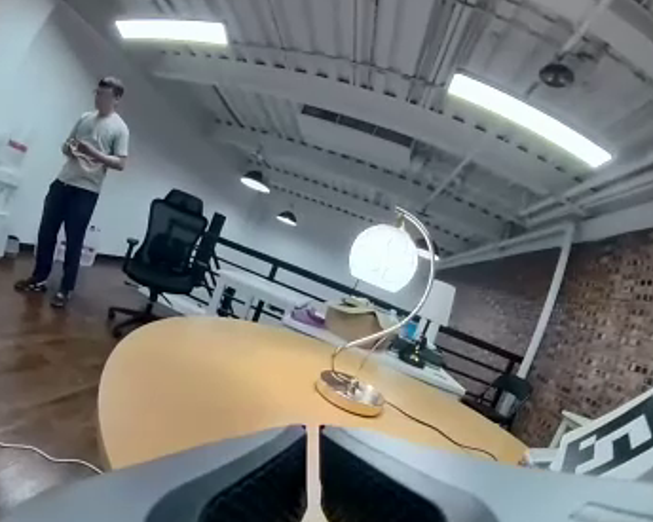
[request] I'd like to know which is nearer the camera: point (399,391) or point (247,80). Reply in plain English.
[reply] Comparing point (399,391) and point (247,80), the smaller distance from the camera belongs to point (399,391).
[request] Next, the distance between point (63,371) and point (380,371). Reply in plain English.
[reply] distance from point (63,371) to point (380,371) is roughly 161 centimeters
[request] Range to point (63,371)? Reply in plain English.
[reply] By my estimate, point (63,371) is 113 centimeters from the camera.
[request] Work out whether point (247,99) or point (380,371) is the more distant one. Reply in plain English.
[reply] Comparing point (380,371) and point (247,99), the more distant object is point (247,99).
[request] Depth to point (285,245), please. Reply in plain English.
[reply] Measured from the camera, point (285,245) is 506 centimeters away.
